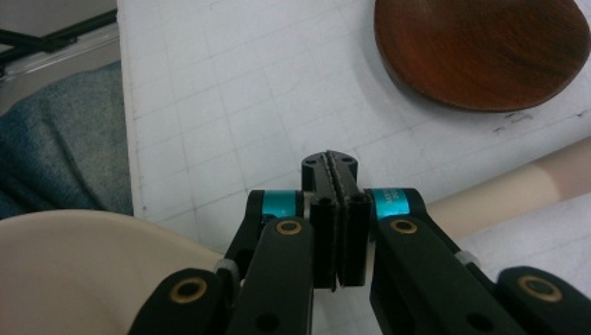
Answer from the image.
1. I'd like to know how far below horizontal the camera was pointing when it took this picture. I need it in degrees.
65
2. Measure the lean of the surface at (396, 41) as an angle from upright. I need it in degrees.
78
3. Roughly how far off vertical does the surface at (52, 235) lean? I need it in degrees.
67
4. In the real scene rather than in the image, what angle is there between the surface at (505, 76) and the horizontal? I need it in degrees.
15
